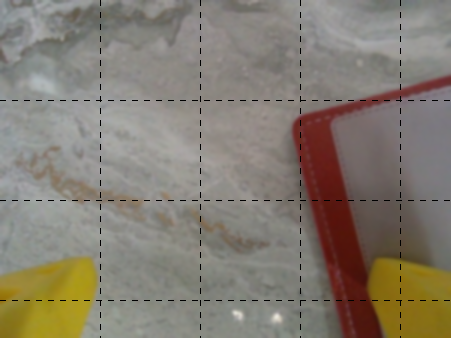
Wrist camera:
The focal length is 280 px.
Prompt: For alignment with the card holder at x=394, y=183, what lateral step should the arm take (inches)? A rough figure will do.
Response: Right: 2in

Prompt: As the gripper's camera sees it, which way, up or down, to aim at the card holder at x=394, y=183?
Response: Up

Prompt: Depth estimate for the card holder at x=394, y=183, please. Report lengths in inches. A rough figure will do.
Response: Approximately 4in

